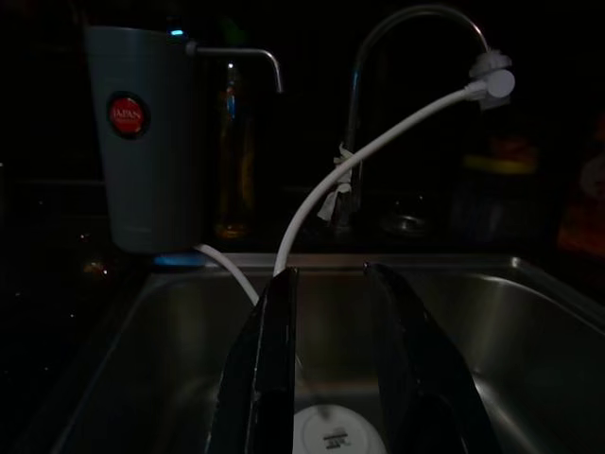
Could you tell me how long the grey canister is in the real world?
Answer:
24.2 cm
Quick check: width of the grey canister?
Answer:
11.3 cm
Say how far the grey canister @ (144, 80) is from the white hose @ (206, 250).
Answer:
21.6 cm
